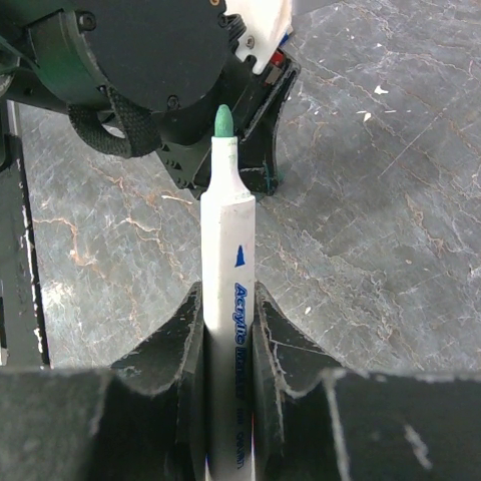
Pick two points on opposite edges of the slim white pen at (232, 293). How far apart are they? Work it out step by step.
Real size ~ 1.2 cm
Endpoints: (202, 293), (254, 293)
Apparent size = 254 - 202 = 52 px
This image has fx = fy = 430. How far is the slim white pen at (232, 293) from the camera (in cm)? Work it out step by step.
Distance = focal length * real size / apparent size = 430 * 1.2 / 52 = 9.9 cm
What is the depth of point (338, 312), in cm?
29.3
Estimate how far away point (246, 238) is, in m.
0.10
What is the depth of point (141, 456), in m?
0.05
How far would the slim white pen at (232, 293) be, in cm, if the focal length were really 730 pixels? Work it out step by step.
Distance = focal length * real size / apparent size = 730 * 1.2 / 52 = 16.8 cm
